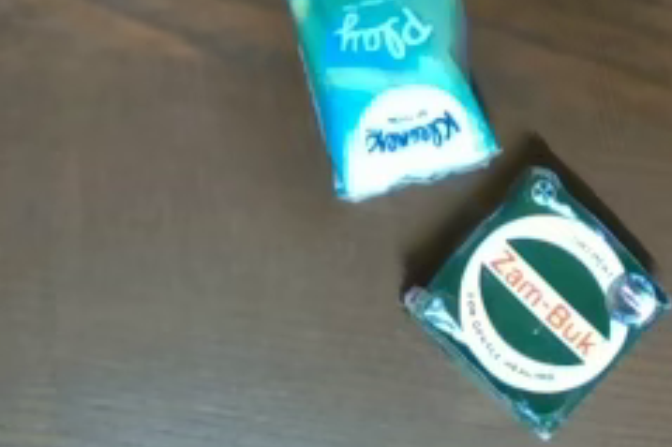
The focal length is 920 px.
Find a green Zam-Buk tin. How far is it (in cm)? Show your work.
Location: (538, 307)
Opposite edges: (473, 370), (608, 231)
Apparent size = √((608 - 473)² + (370 - 231)²) = 194 px
True size ≈ 6.2 cm
Distance from the camera = focal length · true size / apparent size = 920 · 6.2 / 194 = 29.4 cm
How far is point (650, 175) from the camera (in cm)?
31.9
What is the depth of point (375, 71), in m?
0.274
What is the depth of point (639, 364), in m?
0.319
